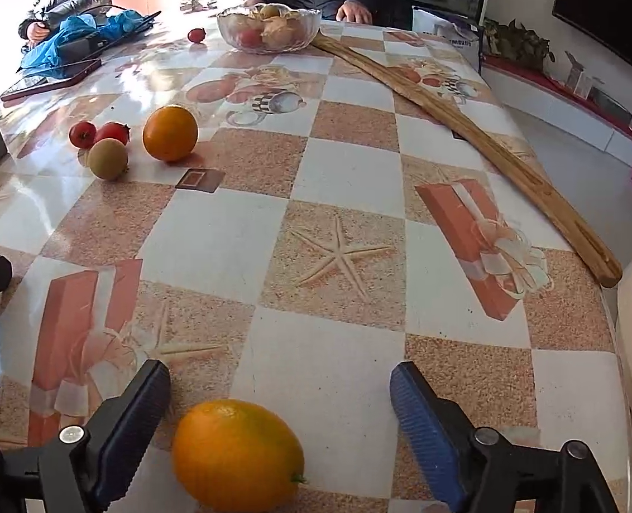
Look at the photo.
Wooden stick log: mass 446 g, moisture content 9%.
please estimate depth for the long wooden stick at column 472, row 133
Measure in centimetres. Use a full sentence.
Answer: Along the camera's viewing axis, the long wooden stick at column 472, row 133 is 23.2 cm out.
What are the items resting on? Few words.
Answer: A table with a checkered, starfish-patterned cover
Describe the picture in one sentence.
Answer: A gripper is open around an orange fruit on a table, with more fruit, a glass bowl and a long wooden stick further back.
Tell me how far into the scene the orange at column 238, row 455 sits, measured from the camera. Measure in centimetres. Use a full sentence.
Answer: In this image, the depth of the orange at column 238, row 455 is roughly 7.6 cm.
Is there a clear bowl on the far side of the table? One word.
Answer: Yes
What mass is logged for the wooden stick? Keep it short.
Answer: 446 g
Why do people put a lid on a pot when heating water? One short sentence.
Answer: The lid traps heat and steam, so the water boils faster.
